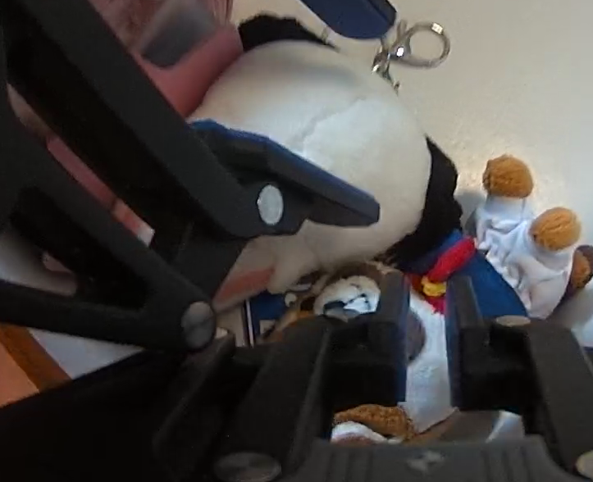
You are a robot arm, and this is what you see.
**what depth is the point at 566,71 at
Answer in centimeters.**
The point at 566,71 sits about 24.4 cm away.

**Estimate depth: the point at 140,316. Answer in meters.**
The camera is 0.083 m from the point at 140,316.

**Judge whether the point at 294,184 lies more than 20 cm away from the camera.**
no

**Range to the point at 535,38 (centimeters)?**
24.7 cm, roughly.

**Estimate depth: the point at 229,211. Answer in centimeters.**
9.9 cm.

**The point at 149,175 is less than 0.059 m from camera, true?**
no

